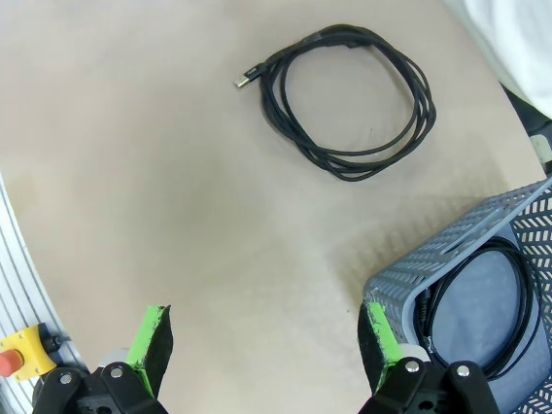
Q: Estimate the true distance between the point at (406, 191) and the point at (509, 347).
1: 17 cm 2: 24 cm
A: 2
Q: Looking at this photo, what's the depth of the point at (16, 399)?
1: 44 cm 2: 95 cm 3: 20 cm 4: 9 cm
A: 1
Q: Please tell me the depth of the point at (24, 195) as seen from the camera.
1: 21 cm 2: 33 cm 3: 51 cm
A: 2
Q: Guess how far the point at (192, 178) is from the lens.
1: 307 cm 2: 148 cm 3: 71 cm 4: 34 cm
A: 4
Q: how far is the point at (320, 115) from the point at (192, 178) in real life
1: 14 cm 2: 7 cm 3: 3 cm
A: 1
